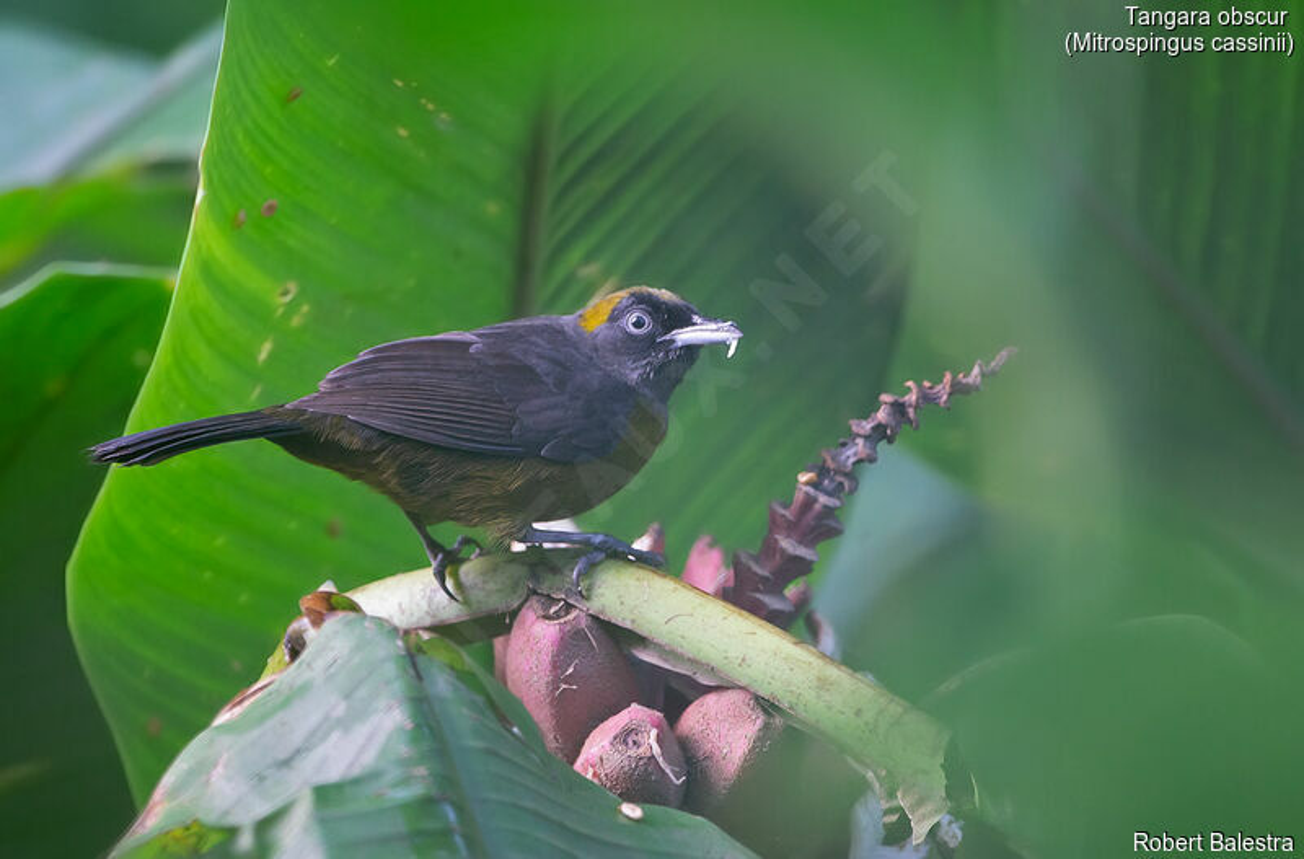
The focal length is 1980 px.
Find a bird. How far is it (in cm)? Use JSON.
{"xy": [486, 422], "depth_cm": 56.1}
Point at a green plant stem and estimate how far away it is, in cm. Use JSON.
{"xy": [704, 644], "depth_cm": 49.7}
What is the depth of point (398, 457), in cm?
56.4
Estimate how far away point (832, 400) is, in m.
0.555
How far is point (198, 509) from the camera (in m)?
0.628
